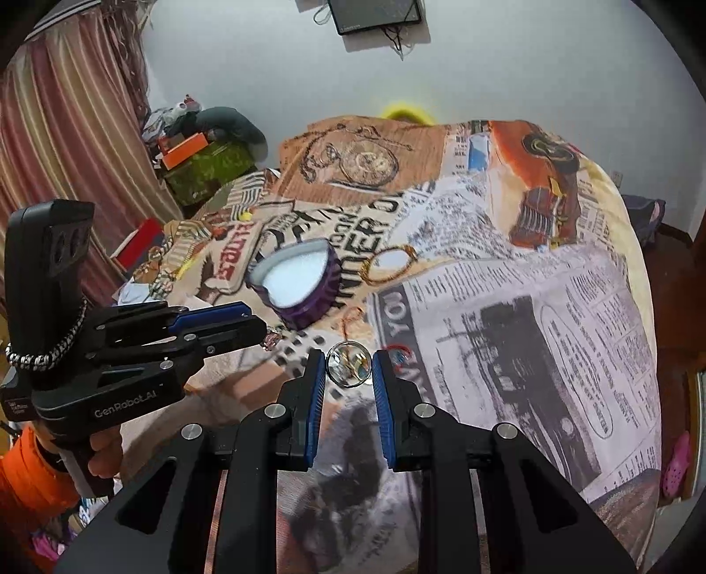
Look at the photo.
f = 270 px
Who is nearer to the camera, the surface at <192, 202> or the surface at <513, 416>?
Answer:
surface at <513, 416>
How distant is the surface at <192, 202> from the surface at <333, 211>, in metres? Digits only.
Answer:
1.539
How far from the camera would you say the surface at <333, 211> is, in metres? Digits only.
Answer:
0.456
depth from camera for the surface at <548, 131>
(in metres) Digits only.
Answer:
0.443
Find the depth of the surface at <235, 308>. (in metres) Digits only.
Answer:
0.173
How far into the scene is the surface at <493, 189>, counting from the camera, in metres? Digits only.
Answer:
0.357
